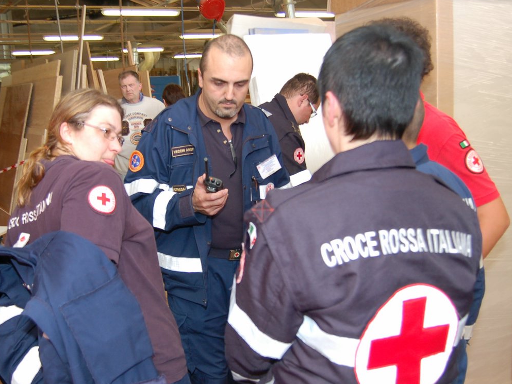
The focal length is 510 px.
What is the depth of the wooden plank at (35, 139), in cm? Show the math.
Edges: (30, 128), (30, 153)
Real span: about 31.8 cm
Span in the image = 153 - 128 = 25 px
Distance = focal length * real span / span in the image = 510 * 31.8 / 25 = 648.7 cm
